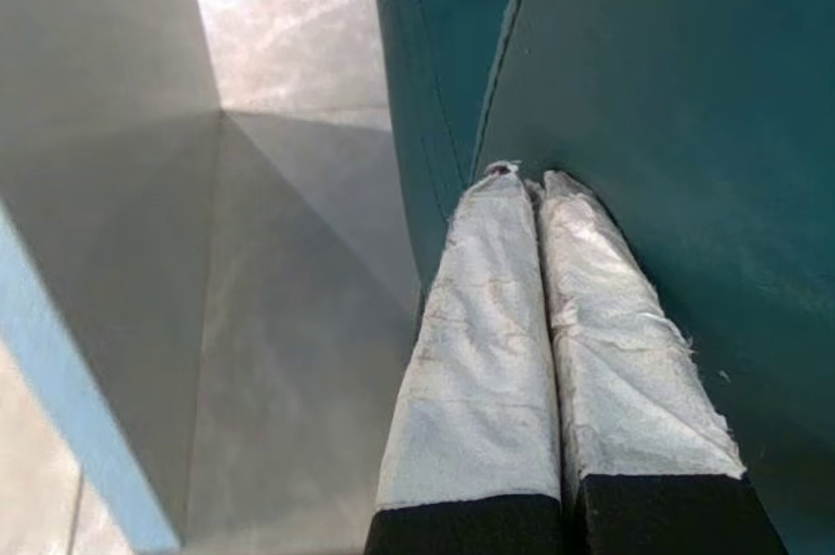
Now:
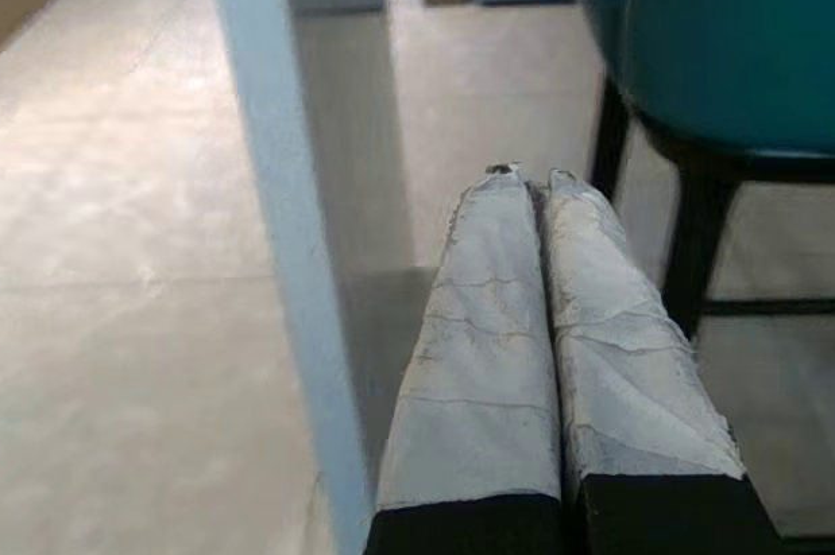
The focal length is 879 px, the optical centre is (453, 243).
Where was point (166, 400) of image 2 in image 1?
out of view
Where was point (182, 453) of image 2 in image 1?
out of view
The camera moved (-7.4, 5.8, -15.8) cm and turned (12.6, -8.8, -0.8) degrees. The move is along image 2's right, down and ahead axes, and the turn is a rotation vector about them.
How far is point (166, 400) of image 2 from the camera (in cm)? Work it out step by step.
Match in image 1: out of view, so can't triangulate
Estimated depth ~ 121.7 cm
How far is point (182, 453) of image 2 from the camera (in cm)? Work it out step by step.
Match in image 1: out of view, so can't triangulate
Estimated depth ~ 113.6 cm
